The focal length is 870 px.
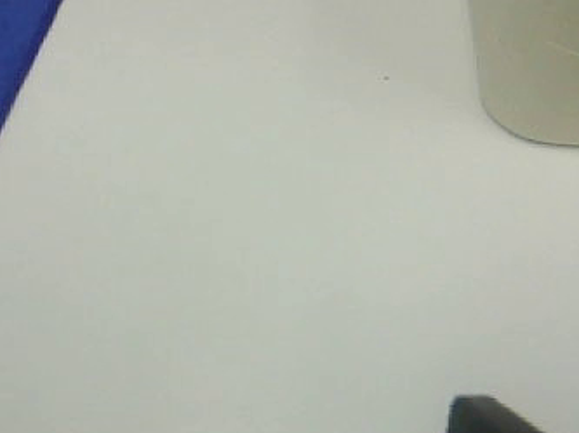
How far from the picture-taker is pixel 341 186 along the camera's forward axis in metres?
0.41

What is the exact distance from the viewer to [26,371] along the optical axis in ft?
1.13

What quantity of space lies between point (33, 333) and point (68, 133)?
0.354 ft

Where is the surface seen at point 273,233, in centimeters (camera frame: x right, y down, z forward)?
(-0.7, 0.8, 39.3)

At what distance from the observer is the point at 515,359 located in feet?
1.21

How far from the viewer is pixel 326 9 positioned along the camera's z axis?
0.48m

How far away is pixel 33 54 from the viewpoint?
442mm

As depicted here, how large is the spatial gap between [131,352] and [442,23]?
0.25 metres

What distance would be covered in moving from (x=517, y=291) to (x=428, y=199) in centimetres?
5.7

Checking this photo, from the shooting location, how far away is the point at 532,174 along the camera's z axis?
42.8 centimetres

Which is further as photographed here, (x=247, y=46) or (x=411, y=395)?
(x=247, y=46)

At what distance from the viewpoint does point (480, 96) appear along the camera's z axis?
452 mm

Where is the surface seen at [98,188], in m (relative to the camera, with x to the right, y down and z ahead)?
(-0.089, -0.013, 0.397)

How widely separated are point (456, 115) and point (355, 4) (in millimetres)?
89

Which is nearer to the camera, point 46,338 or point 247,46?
point 46,338

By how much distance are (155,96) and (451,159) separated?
147 mm

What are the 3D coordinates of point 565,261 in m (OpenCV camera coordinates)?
(0.121, 0.020, 0.401)

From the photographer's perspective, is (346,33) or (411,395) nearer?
(411,395)

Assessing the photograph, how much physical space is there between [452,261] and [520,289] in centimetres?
3.0

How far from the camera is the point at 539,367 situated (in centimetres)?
36.9

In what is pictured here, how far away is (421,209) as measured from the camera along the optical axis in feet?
1.34
